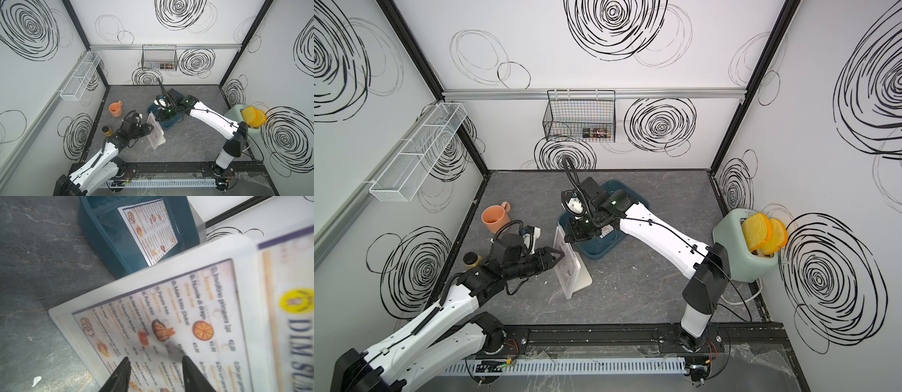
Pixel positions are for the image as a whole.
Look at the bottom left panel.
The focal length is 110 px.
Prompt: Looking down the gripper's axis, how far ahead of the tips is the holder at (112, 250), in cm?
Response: In the gripper's forward direction, the gap from the tips to the holder at (112, 250) measures 9.8 centimeters.

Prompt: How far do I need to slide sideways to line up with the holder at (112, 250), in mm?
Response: The lateral shift required before the jaws line up with the holder at (112, 250) is 59 millimeters to the left.

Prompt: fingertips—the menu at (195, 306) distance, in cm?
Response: The separation between the fingertips and the menu at (195, 306) measures 5.5 centimeters.

